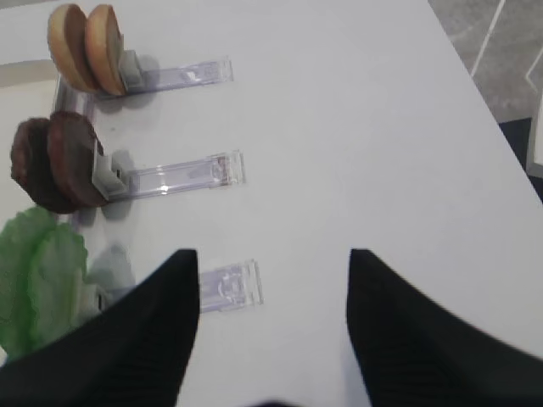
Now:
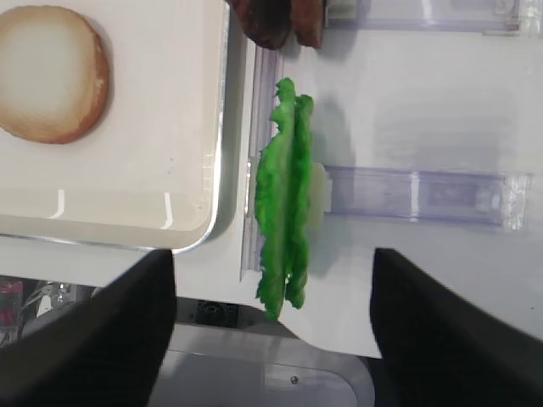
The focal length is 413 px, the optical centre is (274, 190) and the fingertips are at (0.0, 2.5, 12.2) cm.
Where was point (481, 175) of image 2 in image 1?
[223, 269]
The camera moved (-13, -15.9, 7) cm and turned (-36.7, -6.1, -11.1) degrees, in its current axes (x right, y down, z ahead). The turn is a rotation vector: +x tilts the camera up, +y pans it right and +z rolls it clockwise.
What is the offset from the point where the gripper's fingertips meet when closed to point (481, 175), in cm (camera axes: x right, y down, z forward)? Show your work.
Match in image 1: (223, 269)
Lens distortion: small
Corrected for the turn = (223, 269) rotated by (36.7, 6.1, 11.1) degrees = (278, -17)
Parallax in x = 278 - 481 = -203 px
Pixels from centre = 278 - 274 = 4 px
Depth = (focal length * move right - pixels from centre * move ahead) / parallax = (413 * (-13) - 4 * 7) / (-203) = (-5369 - 28) / (-203) = -5397 / (-203) = 26.6 cm
Right of the camera = (x - centre x) * depth / focal length = (481 - 274) * 26.6 / 413 = 13.3 cm
Down from the camera = (y - centre y) * depth / focal length = (175 - 190) * 26.6 / 413 = -1.0 cm
From the fingertips = (right, down, depth) - fingertips = (13.3, -1.0, 26.6) - (0.0, 2.5, 12.2) = (13.3, -3.5, 14.4) cm
Between the fingers? no
